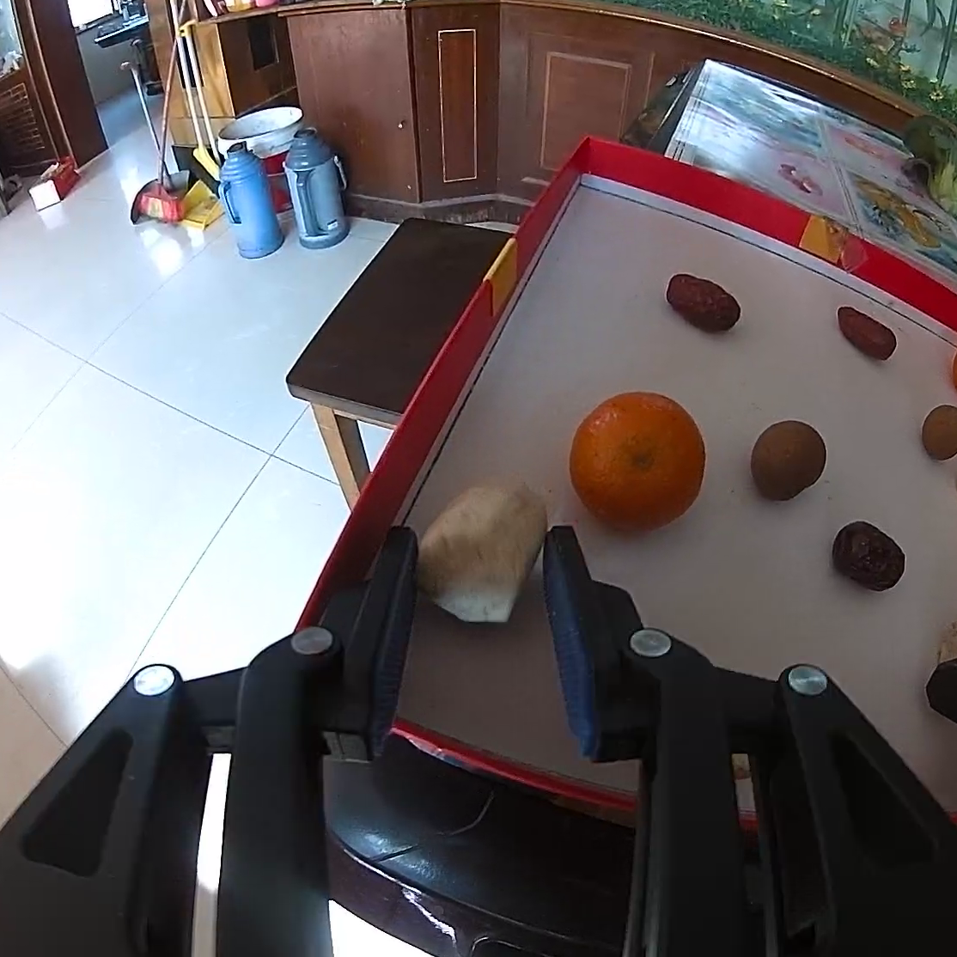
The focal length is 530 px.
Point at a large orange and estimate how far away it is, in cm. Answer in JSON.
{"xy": [636, 460], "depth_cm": 12.3}
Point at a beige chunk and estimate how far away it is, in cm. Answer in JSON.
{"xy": [480, 551], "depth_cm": 10.5}
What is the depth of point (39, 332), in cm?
135.6
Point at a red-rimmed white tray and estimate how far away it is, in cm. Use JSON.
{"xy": [904, 288], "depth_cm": 21.7}
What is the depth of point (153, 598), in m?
0.86
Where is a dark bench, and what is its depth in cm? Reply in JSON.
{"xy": [389, 319], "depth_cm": 61.2}
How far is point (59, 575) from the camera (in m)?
0.86
